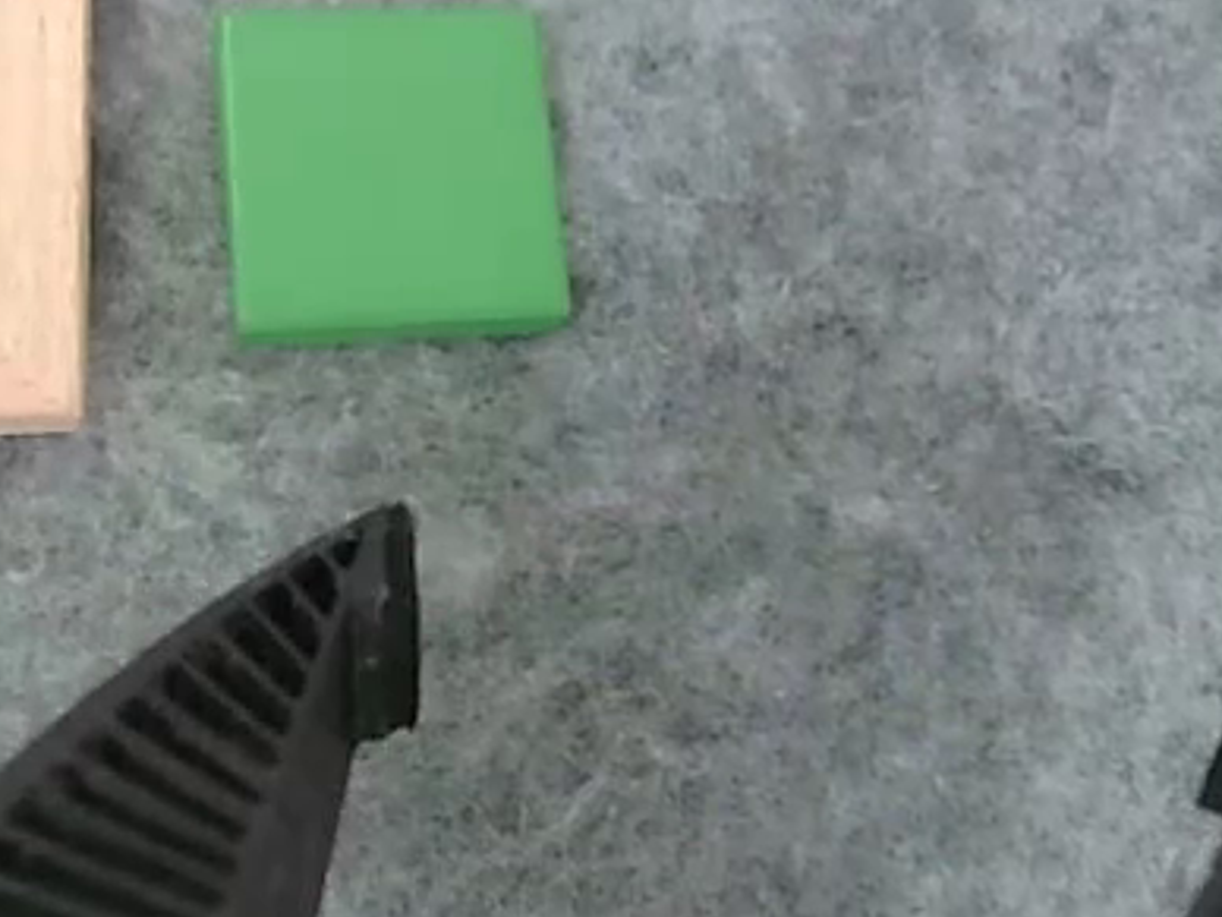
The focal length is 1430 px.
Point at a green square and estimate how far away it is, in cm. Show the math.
Position in the image: (388, 174)
Edge pixels: (225, 180), (556, 162)
Size in pixels = √((556 - 225)² + (180 - 162)²) = 331 px
Real size ≈ 3.6 cm
Depth = focal length × real size / size in pixels = 1430 × 3.6 / 331 = 15.6 cm
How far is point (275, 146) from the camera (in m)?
0.152
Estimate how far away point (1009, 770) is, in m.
0.162
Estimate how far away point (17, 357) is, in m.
0.133
